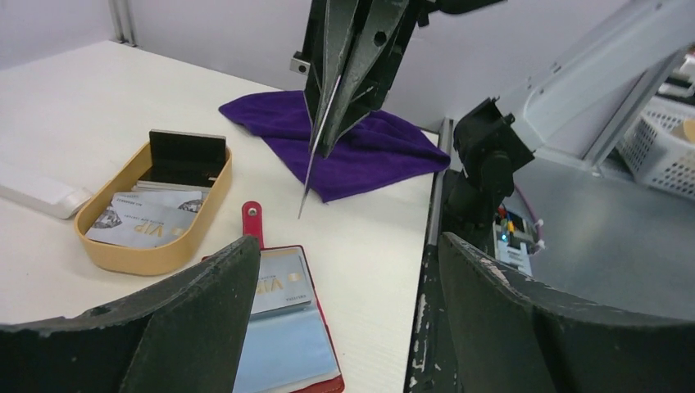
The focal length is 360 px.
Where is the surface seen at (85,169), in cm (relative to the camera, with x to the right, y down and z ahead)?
(-32.2, -3.5, 42.3)

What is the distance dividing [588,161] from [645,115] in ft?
0.390

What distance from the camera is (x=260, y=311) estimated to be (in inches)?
12.09

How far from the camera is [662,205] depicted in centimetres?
61.2

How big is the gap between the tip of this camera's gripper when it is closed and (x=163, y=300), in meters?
0.080

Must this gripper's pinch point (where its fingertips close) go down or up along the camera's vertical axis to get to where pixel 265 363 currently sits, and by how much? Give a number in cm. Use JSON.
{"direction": "down", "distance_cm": 11.3}

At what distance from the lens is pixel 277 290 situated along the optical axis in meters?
0.325

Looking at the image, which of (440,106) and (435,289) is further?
(440,106)

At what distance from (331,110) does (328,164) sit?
300 millimetres

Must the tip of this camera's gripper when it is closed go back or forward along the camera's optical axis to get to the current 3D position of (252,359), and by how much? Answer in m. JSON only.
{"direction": "forward", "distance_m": 0.131}

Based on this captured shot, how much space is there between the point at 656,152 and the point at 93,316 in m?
0.794

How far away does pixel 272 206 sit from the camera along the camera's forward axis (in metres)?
0.433

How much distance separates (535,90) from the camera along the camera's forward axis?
36.7cm

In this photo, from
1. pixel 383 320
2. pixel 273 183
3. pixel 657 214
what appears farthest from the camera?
pixel 657 214

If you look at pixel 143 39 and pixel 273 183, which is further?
pixel 143 39

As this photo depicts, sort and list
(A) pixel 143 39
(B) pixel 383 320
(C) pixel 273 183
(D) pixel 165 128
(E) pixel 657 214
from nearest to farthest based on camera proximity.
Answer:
(B) pixel 383 320, (C) pixel 273 183, (D) pixel 165 128, (E) pixel 657 214, (A) pixel 143 39

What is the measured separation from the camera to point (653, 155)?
2.016 ft

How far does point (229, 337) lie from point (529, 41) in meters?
0.690

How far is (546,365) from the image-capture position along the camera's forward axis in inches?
2.61

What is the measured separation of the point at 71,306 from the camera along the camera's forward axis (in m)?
0.296

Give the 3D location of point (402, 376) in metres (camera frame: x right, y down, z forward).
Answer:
(0.043, 0.154, 0.303)

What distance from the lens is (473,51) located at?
0.646m

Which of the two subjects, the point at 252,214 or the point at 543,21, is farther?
the point at 543,21

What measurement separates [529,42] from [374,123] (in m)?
0.315

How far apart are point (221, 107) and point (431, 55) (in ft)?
1.291

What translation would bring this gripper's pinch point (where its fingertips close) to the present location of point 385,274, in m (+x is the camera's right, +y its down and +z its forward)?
(0.037, 0.065, 0.236)

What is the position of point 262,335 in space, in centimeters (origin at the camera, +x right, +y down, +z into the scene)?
(-7.6, 11.6, 29.8)
